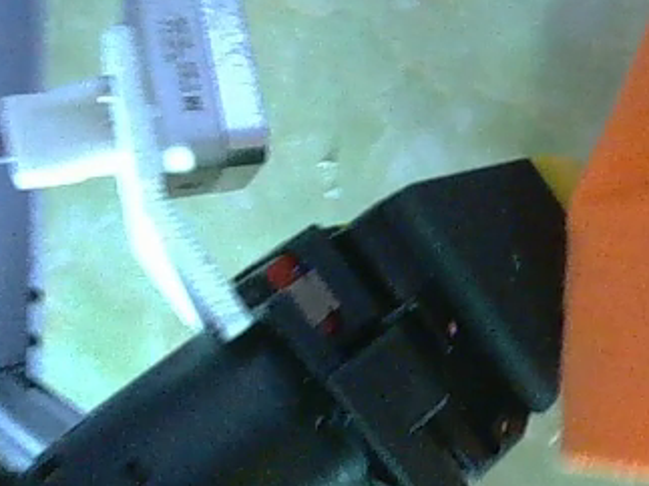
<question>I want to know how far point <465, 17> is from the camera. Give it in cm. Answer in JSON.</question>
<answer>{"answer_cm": 24.7}</answer>
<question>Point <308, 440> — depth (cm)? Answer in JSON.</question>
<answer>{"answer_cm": 16.5}</answer>
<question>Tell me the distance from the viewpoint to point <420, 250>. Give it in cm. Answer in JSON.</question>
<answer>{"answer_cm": 16.8}</answer>
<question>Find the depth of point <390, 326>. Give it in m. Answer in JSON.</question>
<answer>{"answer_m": 0.163}</answer>
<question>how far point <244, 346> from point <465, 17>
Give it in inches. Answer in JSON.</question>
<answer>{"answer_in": 5.3}</answer>
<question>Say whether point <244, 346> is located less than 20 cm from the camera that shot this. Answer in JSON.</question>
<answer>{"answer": true}</answer>
